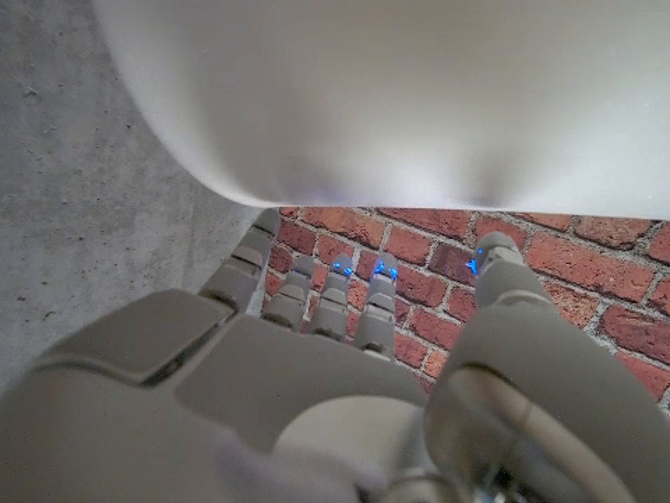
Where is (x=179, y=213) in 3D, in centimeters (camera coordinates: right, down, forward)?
(-28.7, -6.5, 59.9)

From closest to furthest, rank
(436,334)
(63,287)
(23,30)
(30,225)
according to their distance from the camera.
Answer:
1. (23,30)
2. (30,225)
3. (63,287)
4. (436,334)

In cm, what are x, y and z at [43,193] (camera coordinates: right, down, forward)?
(-36.3, -6.6, 41.5)

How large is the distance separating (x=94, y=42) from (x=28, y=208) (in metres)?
0.207

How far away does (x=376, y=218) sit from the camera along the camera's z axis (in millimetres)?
641

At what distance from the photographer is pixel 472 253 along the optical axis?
570 mm

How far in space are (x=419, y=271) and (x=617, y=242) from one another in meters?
0.322

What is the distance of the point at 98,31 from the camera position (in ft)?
1.361

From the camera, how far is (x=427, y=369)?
0.645 m

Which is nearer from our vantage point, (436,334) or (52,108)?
(52,108)

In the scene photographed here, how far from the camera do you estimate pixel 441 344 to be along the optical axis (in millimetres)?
624

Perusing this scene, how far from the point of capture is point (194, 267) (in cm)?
66.9

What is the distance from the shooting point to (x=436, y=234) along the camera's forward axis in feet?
1.955

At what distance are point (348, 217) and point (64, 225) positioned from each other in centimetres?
45.3

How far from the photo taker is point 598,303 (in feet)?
1.614

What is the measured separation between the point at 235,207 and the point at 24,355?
1.335 feet

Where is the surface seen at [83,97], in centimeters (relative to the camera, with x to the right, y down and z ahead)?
(-31.9, -18.0, 42.2)

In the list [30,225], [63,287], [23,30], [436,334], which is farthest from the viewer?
[436,334]

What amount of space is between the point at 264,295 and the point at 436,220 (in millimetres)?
455

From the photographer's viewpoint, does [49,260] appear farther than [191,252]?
No

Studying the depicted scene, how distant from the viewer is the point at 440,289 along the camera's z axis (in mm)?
608

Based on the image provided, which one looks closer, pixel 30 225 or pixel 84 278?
pixel 30 225

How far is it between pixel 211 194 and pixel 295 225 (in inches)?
7.16
